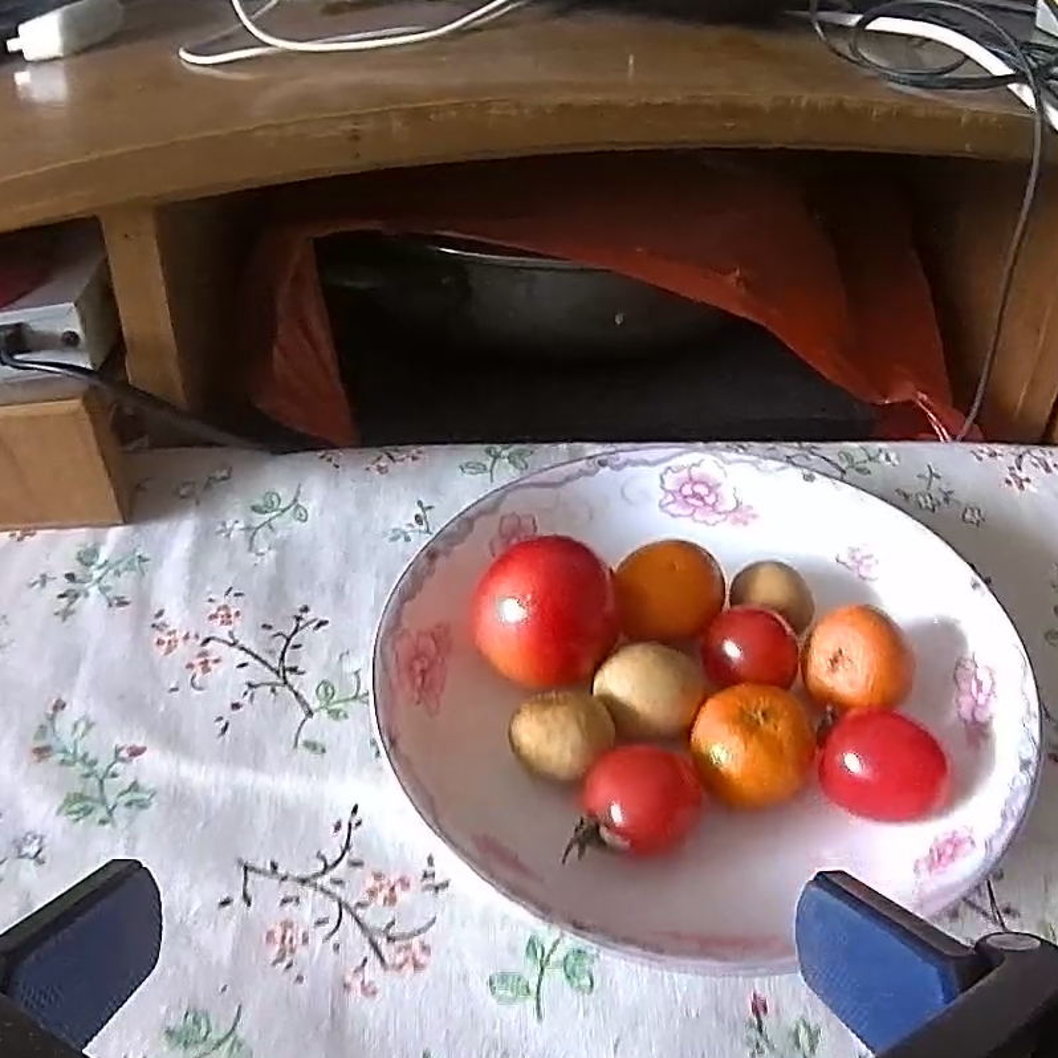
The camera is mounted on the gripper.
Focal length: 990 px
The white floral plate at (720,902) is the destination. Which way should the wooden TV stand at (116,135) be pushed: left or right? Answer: right
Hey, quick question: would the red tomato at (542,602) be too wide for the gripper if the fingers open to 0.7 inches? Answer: yes
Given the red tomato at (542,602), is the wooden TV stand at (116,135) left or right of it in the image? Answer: left
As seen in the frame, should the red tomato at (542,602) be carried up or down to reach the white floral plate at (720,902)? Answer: down
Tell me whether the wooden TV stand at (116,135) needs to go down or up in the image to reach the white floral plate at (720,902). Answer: down
